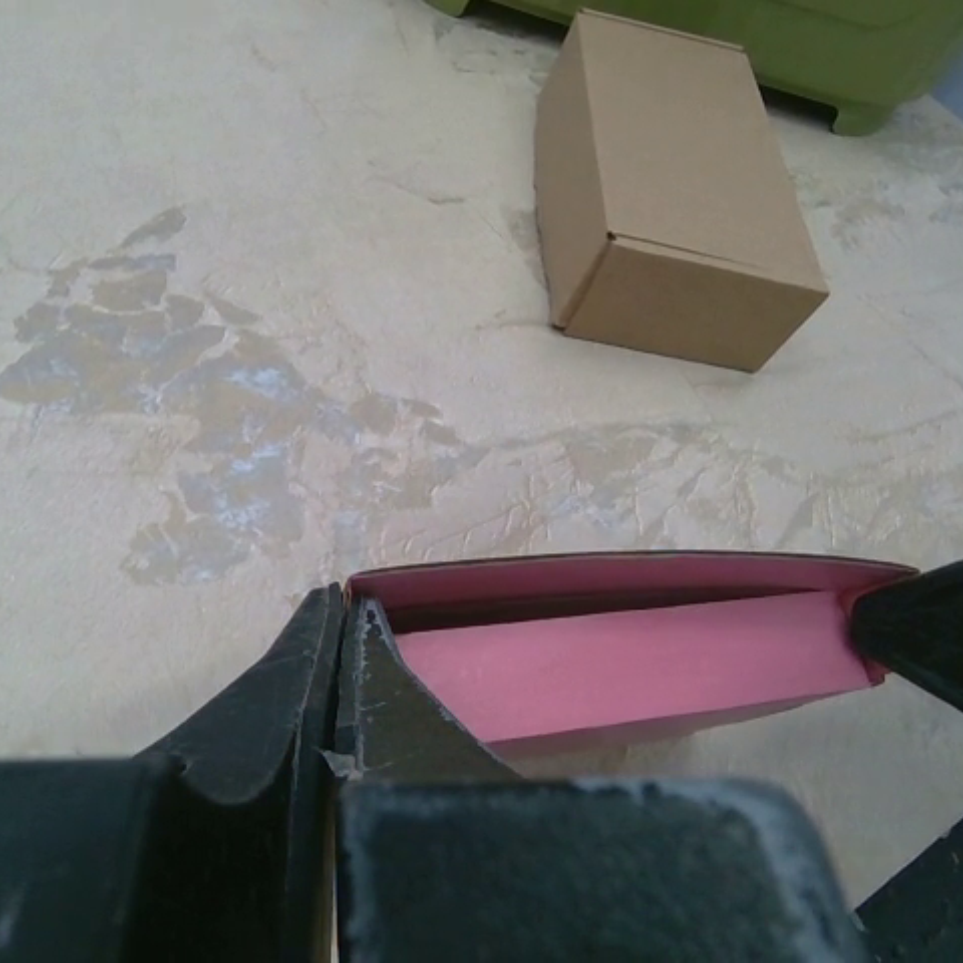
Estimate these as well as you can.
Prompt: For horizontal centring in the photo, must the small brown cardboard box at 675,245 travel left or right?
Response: Left.

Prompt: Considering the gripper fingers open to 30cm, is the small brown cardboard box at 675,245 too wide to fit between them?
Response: No.

